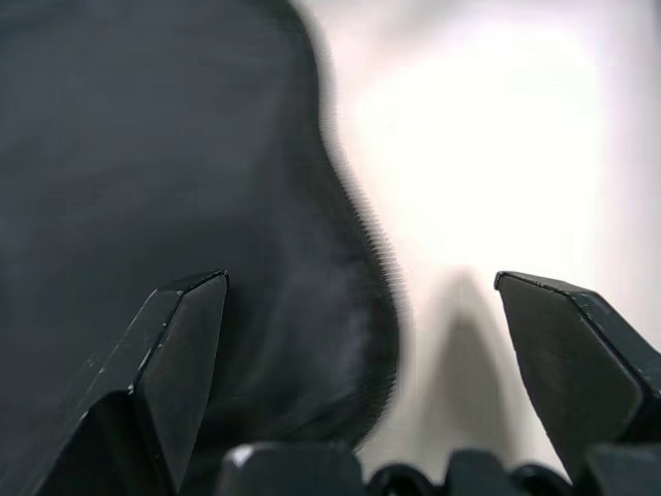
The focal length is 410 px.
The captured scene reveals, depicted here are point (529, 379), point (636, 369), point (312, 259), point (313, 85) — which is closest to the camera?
point (636, 369)

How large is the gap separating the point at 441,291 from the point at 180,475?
8.4 cm

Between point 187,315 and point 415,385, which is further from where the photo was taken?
point 415,385

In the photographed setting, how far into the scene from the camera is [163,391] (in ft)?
0.208

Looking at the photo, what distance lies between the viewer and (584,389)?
0.069m

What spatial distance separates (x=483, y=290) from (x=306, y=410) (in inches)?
2.53

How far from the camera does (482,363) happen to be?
11.2 centimetres

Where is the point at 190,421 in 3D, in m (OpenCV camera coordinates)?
(-0.025, 0.031, 0.073)

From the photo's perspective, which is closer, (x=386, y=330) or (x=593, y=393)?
(x=593, y=393)

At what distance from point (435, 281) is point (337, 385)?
44 millimetres

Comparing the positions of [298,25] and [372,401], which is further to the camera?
[298,25]

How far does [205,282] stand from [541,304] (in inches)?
2.77

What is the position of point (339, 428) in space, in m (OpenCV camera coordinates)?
(0.002, 0.043, 0.098)

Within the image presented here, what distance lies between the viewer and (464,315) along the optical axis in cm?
11.9

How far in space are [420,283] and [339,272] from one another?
25 millimetres

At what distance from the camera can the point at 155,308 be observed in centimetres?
7.2

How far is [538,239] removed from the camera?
0.133 metres

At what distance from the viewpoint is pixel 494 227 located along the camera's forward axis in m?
0.135

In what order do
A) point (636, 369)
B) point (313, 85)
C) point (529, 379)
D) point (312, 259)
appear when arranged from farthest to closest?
point (313, 85) > point (312, 259) > point (529, 379) > point (636, 369)

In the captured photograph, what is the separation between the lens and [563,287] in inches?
3.18

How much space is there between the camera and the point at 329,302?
0.113 m

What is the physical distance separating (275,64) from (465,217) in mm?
104

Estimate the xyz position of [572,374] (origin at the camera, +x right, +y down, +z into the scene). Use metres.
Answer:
(0.043, 0.022, 0.072)
